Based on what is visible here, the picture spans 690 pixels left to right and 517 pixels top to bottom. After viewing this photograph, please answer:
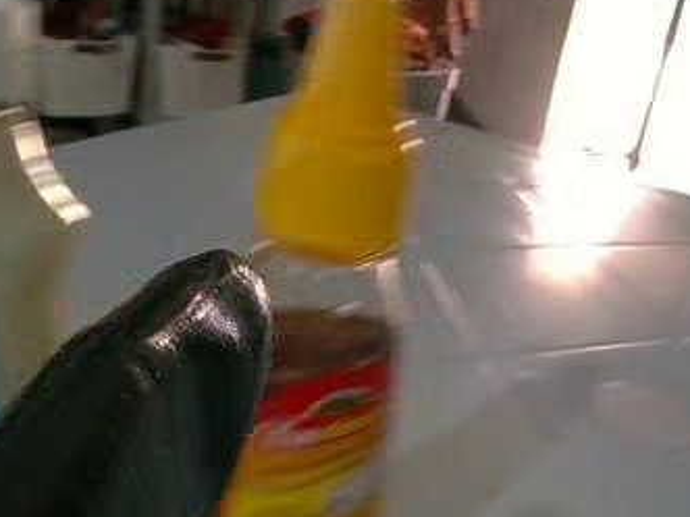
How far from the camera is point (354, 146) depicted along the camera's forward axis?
0.17 metres

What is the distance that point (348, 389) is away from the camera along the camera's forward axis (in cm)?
18.4

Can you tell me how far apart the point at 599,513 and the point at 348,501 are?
120mm

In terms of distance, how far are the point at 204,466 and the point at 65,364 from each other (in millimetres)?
17

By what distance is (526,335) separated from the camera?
39.0cm

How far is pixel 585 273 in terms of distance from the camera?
0.47 meters

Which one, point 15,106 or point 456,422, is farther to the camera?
point 456,422

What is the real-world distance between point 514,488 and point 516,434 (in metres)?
0.03

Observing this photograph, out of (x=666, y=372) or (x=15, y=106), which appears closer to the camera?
(x=15, y=106)

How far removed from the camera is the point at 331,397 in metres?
0.18

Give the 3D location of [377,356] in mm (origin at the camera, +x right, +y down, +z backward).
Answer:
(8, 22, -187)

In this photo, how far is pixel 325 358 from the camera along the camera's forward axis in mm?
181

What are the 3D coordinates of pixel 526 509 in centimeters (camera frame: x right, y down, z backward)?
(6.2, 8.5, -27.5)

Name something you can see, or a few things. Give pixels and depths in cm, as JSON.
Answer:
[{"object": "sauce bottle", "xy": [308, 372], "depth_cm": 18.0}]

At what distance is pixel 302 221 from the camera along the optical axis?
6.92 inches

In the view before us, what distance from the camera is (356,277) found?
0.18m

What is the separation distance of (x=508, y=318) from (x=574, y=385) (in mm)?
61
